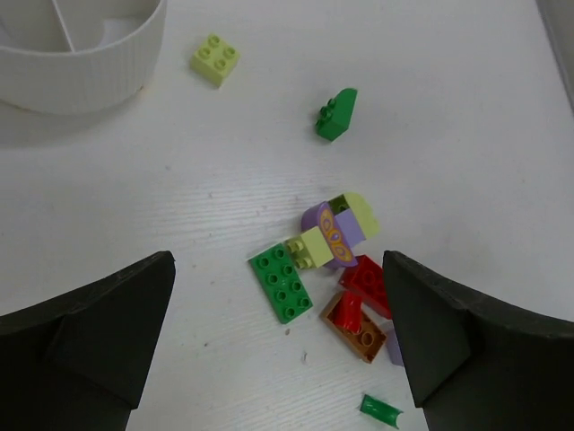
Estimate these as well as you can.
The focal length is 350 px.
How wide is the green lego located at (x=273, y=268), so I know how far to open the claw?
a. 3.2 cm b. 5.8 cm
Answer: a
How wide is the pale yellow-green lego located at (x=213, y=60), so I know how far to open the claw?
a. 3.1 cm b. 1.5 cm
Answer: a
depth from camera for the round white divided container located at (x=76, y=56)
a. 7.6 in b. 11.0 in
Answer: a
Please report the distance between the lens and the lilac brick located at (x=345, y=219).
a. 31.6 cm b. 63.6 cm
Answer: a
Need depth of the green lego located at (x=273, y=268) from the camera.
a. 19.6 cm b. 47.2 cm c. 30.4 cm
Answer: c
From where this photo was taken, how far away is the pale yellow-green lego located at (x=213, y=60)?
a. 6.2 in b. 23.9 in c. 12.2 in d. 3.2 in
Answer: c
